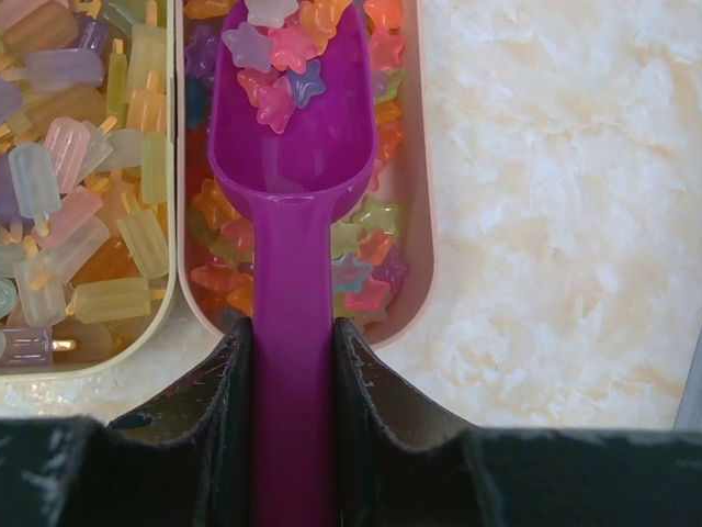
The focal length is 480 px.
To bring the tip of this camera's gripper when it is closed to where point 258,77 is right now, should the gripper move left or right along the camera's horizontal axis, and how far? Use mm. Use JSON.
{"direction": "left", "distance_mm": 20}

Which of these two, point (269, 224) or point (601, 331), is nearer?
point (269, 224)

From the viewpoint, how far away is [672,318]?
0.279m

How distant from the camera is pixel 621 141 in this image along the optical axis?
283mm

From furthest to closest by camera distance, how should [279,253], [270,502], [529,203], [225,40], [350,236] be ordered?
[529,203] > [350,236] > [225,40] > [279,253] > [270,502]

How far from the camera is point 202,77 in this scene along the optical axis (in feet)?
0.606

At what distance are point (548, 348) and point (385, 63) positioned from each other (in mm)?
164

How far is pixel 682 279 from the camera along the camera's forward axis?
0.933ft

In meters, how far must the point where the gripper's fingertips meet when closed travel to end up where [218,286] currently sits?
0.058

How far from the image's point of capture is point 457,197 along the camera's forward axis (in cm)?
24.9

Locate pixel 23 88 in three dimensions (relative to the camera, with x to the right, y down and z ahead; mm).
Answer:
(-123, -66, 167)

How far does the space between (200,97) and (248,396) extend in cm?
12.9

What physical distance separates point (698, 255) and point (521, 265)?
0.117 metres

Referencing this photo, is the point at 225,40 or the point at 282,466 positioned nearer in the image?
the point at 282,466

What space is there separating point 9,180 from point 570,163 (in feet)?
0.885

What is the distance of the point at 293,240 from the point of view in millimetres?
137

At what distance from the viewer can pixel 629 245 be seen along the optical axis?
276 millimetres

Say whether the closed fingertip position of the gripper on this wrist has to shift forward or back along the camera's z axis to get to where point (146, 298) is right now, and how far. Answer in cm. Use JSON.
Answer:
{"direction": "forward", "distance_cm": 2.8}

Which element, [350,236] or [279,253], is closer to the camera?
[279,253]

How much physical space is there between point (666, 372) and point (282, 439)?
24.9 cm

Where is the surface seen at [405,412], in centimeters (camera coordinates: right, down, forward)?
(0.9, 2.5, 8.2)

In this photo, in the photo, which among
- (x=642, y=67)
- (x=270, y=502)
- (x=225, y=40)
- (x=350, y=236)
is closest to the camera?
(x=270, y=502)

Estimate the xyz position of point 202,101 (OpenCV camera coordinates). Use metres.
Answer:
(-0.059, -0.064, 0.184)

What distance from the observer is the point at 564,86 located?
0.907ft

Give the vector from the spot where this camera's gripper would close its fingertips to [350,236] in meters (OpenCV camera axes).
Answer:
(0.016, -0.033, 0.065)

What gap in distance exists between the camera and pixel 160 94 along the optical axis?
0.589 ft
